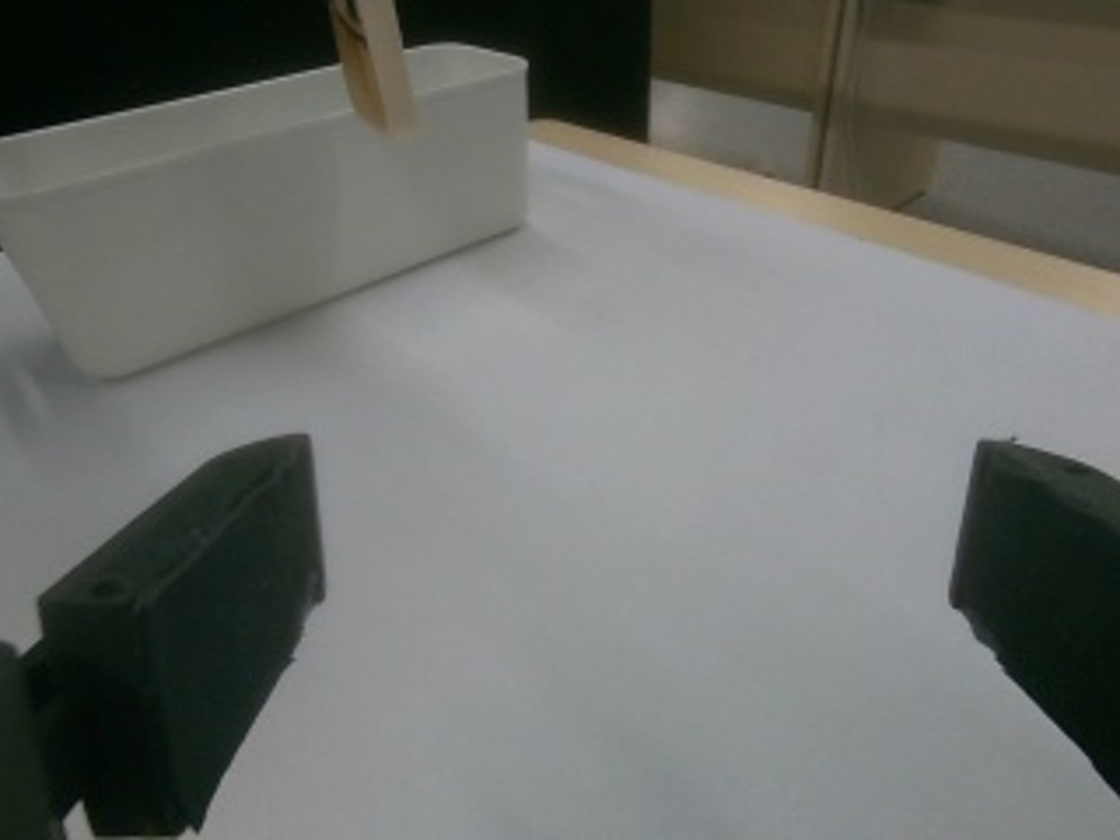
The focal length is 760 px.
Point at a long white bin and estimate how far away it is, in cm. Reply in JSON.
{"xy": [194, 215], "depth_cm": 34.5}
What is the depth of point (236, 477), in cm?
8.1
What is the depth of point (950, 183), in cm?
225.2
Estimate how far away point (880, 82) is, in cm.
161.5
